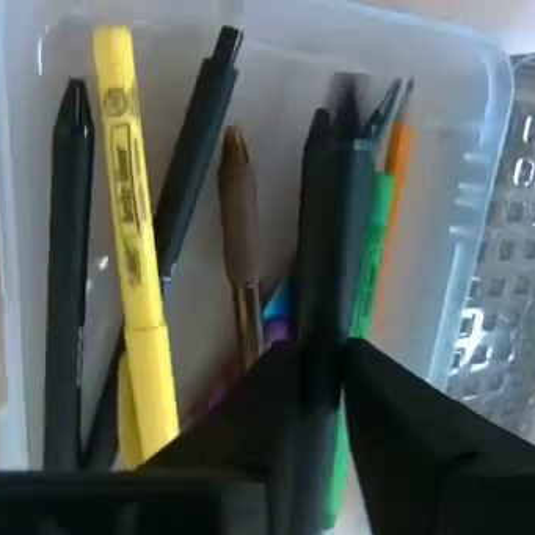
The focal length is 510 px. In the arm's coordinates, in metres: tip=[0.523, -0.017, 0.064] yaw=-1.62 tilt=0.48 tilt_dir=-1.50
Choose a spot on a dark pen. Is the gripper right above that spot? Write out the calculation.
Dark pen: at (316, 236)
Where the gripper would land: (251, 307)
Gap right in the image ~ 0.000 m
Gap up in the image ~ 0.027 m
Image right, in the arm's axes = (cos(yaw), sin(yaw)) = (cos(-1.62), sin(-1.62)) = (-0.049, -0.999)
Image up, in the arm's axes = (-sin(yaw), cos(yaw)) = (0.999, -0.049)
Move = gap right * image right + gap up * image up = 0.000 * (-0.049, -0.999) + 0.027 * (0.999, -0.049) = (0.027, -0.001) m
Target = tip + move = (0.523, -0.017) + (0.027, -0.001) = (0.550, -0.018) m
Distance to move = sqrt(0.027**2 + (-0.001)**2) = 0.027 m
Lined up (within 0.02 m)? 0.027 >= 0.02, so no
